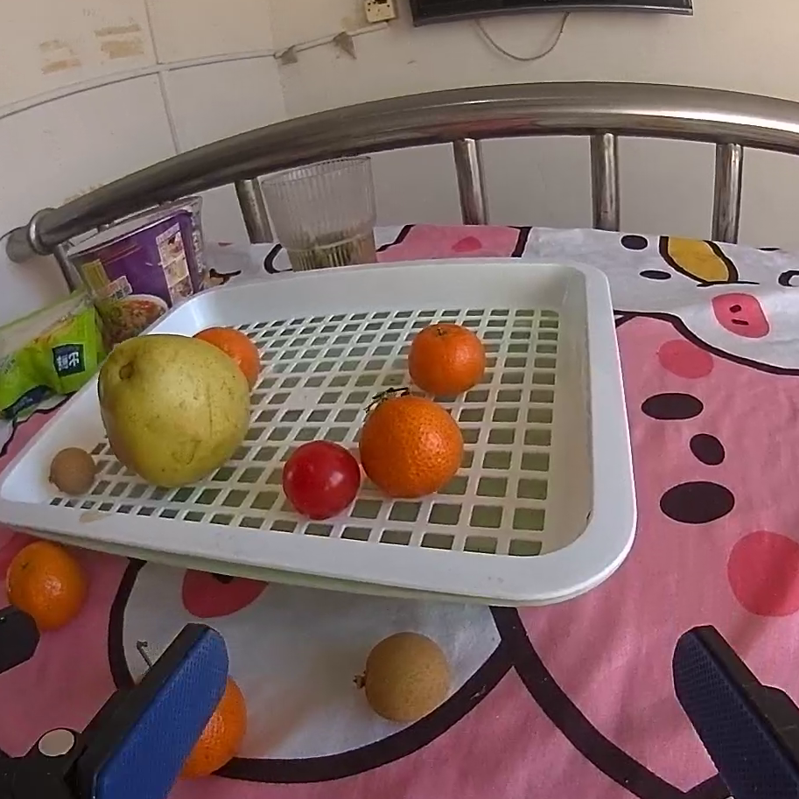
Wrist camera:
### I'm curious, which is larger in real life, the brown fruit seen at <403, 682> or the big yellow pear seen at <175, 401>?
The big yellow pear

### I need the white slotted tray seen at <535, 519> at the brown fruit seen at <403, 682>. Do I move it left or right in the picture?
Left

### If the robot picked up the white slotted tray seen at <535, 519> and carried it over to the brown fruit seen at <403, 682>, would it move up or down in the image?
Down

### On the screen, to get to the brown fruit seen at <403, 682>, which vertical direction does the big yellow pear seen at <175, 401> need to take?
Down

### Picture the camera frozen in place: which way must the big yellow pear seen at <175, 401> move to reach the horizontal centre of the image?
Right

### Consider the red tomato seen at <320, 480>. Is the big yellow pear seen at <175, 401> to its right or its left in the image?
Left

